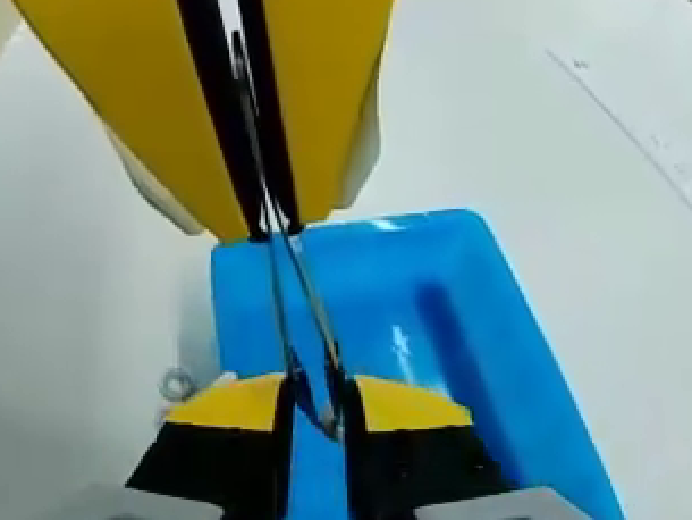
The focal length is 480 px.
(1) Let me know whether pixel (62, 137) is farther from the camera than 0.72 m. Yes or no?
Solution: no
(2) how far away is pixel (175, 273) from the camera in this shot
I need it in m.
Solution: 0.241
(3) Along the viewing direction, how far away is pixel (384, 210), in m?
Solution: 0.284
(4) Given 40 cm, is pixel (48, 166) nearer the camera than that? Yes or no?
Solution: yes
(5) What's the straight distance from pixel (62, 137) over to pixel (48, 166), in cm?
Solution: 3.2
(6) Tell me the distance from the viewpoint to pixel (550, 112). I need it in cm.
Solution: 36.7
